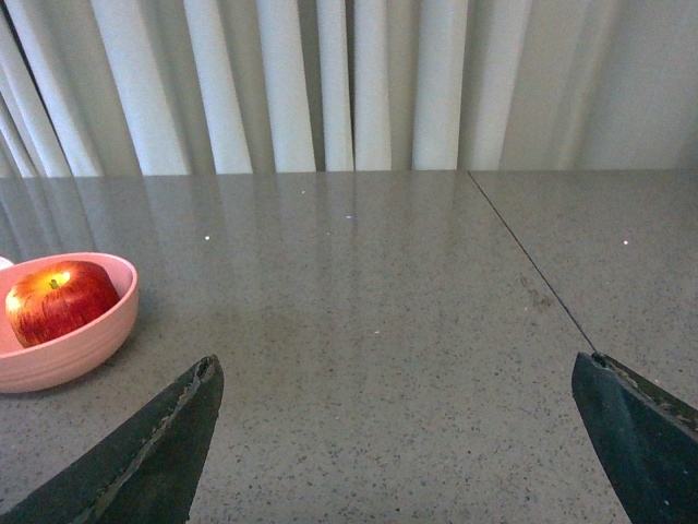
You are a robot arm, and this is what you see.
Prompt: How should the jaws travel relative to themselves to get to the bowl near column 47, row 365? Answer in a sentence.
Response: In the end effector's own frame, reaching the bowl near column 47, row 365 takes a move of 7.6 inches left, 4.5 inches down and 4.8 inches forward.

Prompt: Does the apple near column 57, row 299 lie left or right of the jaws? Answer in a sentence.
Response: Compared with the jaws, the apple near column 57, row 299 is off to the left.

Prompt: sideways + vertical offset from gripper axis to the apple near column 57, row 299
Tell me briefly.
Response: Move the gripper 8.2 inches left and 3.8 inches down.

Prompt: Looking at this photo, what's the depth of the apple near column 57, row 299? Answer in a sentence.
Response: The z-distance from the camera to the apple near column 57, row 299 is 11.6 inches.

